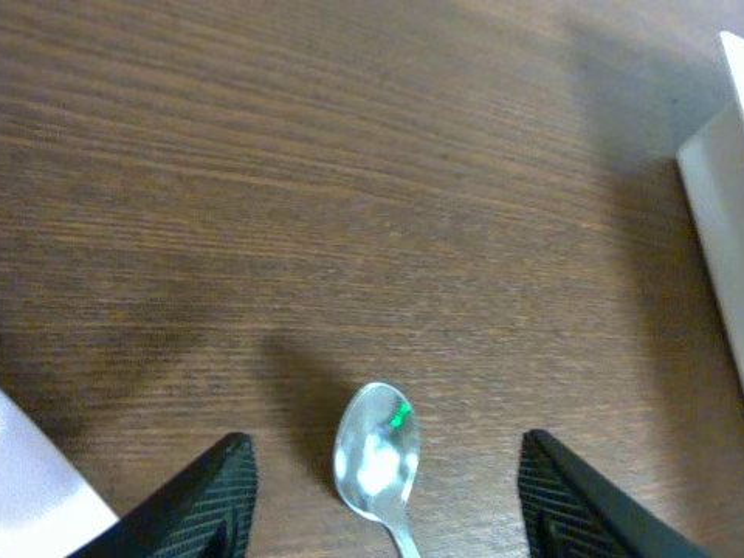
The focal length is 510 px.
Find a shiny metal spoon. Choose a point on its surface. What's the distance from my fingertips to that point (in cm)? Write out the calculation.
Where the fingertips would meet: at (385, 458), depth ≈ 9.5 cm
Shiny metal spoon: at (377, 444), depth ≈ 13.5 cm
Ahead = object depth - fingertip depth = 13.5 - 9.5 = 4.0 cm
Right of the fingertips ≈ -0.2 cm
Down from the fingertips ≈ 1.0 cm
Distance = sqrt(ahead^2 + right^2 + down^2) = sqrt(4.0^2 + (-0.2)^2 + 1.0^2) = 4.1 cm
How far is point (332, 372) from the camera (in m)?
0.15
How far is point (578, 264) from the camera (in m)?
0.21
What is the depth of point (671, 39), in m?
0.31
